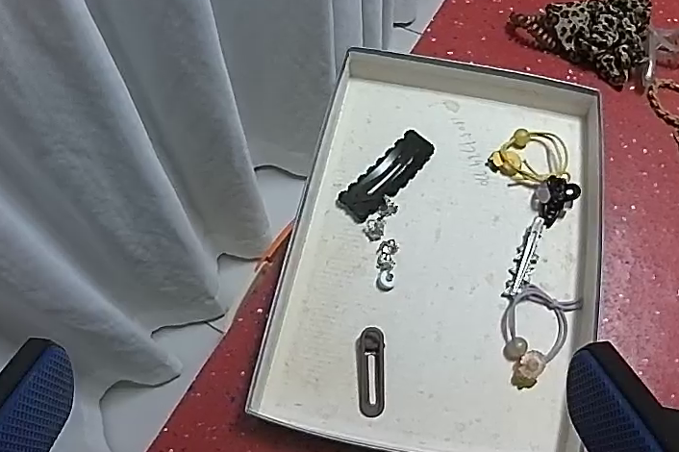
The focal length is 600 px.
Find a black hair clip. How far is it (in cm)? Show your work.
Location: (404, 161)
Endpoints: (348, 212), (426, 140)
Span in pixels = √((426 - 348)² + (212 - 140)²) = 106 px
True span ≈ 8.0 cm
Depth = focal length × true span / span in pixels = 600 × 8.0 / 106 = 45.3 cm
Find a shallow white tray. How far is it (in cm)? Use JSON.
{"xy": [452, 404], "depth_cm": 35.7}
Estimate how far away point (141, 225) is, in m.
0.66
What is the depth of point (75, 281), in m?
0.57
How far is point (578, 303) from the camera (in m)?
0.38
